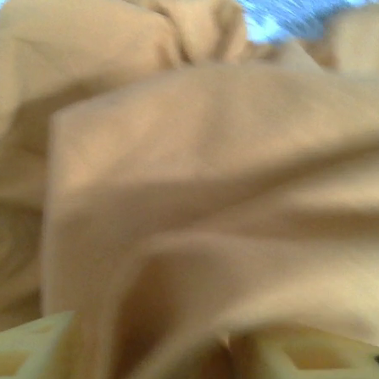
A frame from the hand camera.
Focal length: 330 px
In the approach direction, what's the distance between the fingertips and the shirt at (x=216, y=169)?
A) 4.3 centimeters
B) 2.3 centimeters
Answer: B)
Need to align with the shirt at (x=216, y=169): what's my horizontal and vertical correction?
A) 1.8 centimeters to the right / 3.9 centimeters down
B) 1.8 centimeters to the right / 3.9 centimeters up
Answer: B)
